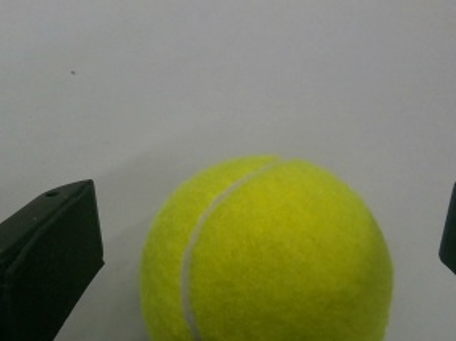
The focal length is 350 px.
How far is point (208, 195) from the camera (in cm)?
7.6
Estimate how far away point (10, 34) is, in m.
0.146
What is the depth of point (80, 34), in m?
0.155
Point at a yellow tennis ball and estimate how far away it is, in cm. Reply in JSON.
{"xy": [267, 272], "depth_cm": 6.5}
